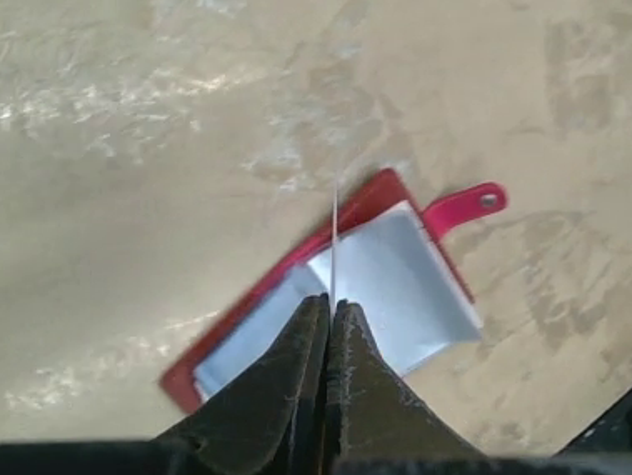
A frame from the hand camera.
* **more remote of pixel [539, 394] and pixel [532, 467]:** Pixel [539, 394].
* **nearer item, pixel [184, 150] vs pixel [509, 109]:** Pixel [184, 150].
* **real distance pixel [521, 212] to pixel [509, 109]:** 6.8cm.
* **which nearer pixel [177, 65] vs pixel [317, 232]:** Pixel [177, 65].
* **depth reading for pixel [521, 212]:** 42.0cm.
